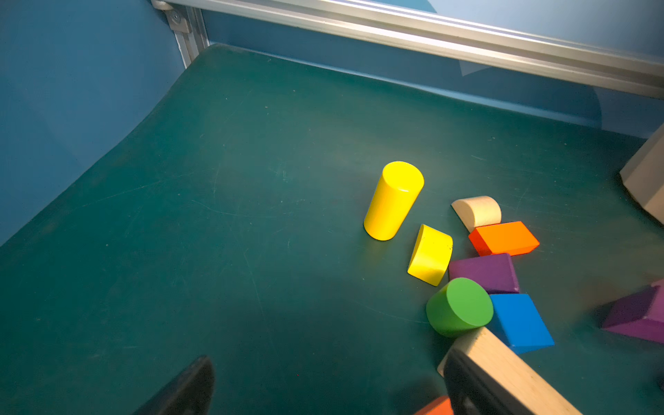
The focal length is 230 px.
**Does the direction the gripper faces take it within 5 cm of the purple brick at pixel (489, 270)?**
no

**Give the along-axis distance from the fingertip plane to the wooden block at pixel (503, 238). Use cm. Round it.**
approx. 11 cm

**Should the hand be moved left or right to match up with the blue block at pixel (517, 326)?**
right

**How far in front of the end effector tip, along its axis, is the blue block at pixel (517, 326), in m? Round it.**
approx. 0.04 m

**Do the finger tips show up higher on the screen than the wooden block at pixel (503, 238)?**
no

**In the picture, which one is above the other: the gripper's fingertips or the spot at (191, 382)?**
the gripper's fingertips

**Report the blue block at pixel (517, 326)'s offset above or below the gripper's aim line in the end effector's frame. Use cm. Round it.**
down 3 cm

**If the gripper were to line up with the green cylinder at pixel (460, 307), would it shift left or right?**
right

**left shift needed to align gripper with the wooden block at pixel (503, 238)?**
no

